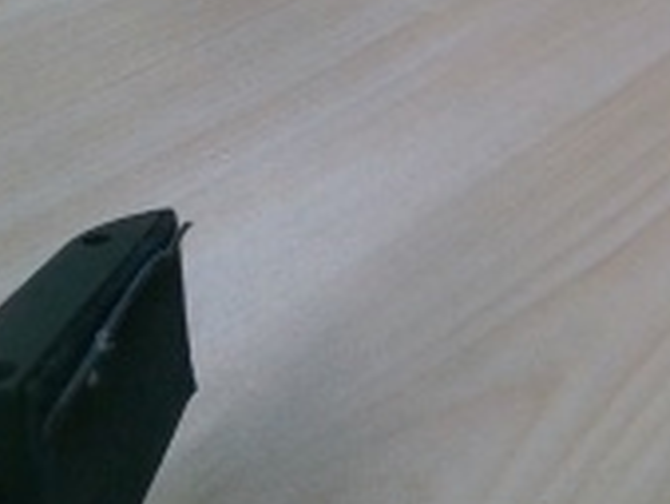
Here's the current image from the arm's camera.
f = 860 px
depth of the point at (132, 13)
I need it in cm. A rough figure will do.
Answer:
Around 17 centimeters
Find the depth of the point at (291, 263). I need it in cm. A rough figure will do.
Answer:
Around 16 centimeters
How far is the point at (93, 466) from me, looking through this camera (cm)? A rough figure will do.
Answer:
Around 8 centimeters
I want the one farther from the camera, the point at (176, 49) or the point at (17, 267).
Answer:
The point at (176, 49)
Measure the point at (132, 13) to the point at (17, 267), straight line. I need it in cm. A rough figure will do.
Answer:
Around 6 centimeters
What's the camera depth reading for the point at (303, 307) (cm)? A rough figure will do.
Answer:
Around 15 centimeters
